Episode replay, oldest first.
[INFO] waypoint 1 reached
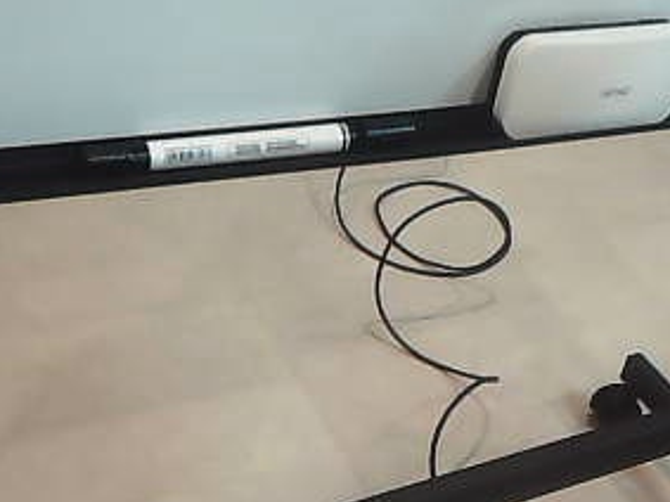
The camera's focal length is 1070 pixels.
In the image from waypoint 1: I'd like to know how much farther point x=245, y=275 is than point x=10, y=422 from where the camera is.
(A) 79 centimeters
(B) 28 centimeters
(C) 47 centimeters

(B)

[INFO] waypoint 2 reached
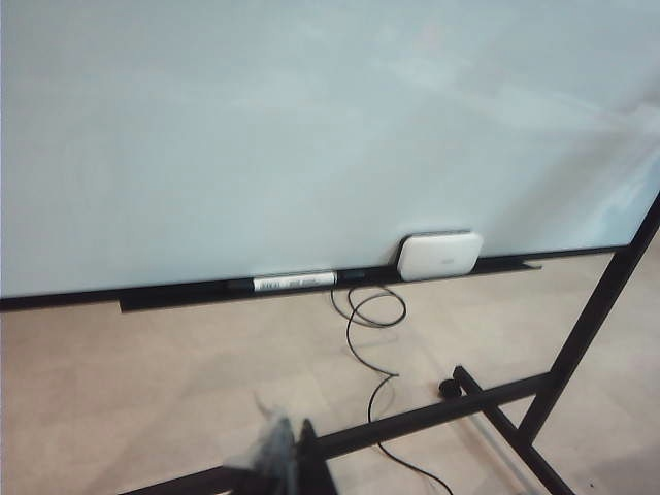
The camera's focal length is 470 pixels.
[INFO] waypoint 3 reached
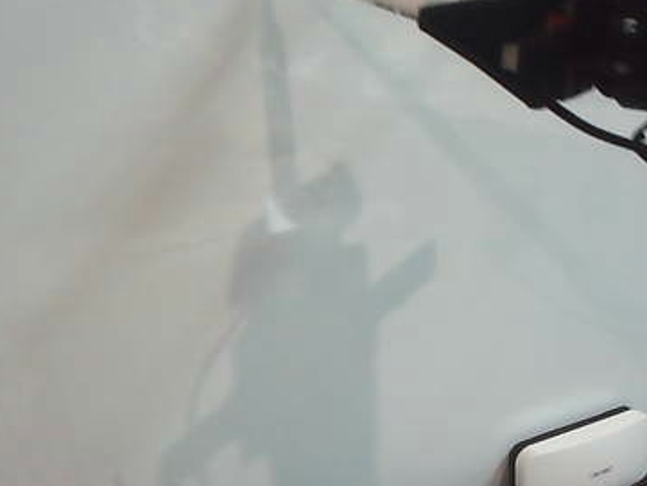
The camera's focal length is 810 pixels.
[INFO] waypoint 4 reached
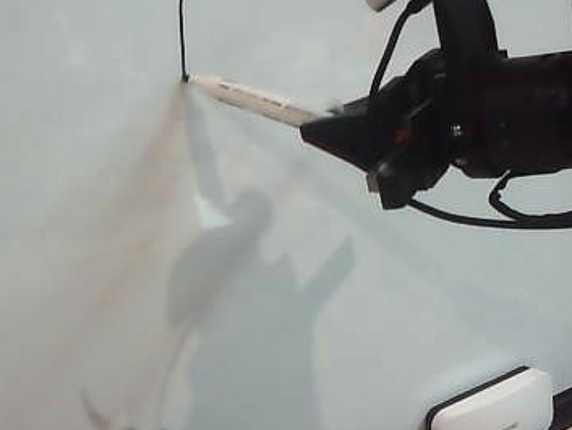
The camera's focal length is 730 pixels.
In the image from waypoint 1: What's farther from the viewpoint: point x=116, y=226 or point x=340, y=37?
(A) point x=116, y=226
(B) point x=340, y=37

(A)

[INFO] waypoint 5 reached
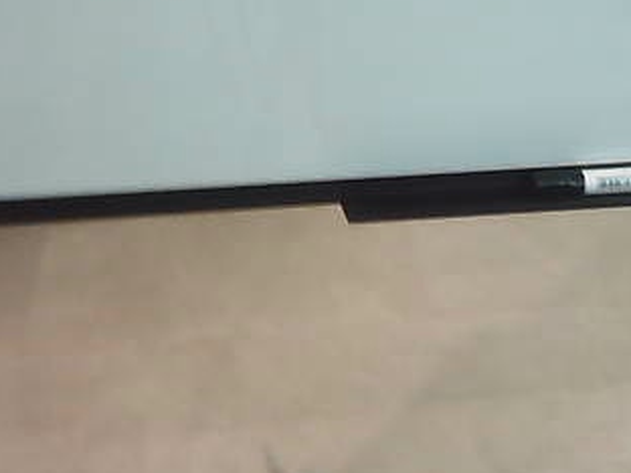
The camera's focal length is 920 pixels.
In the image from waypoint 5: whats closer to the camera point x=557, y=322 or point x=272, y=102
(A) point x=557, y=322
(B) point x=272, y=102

(B)

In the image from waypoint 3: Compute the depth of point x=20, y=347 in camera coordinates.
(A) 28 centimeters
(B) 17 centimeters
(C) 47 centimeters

(C)

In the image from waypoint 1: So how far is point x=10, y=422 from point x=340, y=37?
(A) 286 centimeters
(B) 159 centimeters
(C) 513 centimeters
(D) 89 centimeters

(D)

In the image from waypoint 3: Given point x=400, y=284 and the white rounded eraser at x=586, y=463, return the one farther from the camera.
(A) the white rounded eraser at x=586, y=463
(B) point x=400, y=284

(A)

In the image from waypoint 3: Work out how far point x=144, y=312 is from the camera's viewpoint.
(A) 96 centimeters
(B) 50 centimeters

(B)

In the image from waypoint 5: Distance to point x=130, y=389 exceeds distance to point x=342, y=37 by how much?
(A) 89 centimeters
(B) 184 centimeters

(A)

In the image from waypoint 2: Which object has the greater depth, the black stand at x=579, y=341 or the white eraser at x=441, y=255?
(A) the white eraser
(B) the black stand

(B)

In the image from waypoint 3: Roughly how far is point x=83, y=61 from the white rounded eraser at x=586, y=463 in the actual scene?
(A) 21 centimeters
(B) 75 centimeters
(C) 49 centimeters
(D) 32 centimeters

(C)

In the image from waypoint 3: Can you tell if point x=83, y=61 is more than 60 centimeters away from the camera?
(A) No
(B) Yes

(A)

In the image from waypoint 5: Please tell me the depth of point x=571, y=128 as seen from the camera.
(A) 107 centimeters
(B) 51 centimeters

(B)

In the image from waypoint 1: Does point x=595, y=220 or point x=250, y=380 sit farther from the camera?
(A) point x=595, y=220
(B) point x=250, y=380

(A)

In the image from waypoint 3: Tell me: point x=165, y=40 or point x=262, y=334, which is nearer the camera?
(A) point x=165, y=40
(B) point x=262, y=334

(A)

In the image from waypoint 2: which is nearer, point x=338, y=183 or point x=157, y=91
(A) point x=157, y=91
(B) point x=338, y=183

(A)

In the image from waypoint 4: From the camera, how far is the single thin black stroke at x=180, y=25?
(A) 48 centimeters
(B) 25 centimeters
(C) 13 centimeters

(A)

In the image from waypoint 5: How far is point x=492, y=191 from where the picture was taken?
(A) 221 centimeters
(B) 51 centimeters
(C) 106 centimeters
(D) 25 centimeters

(B)

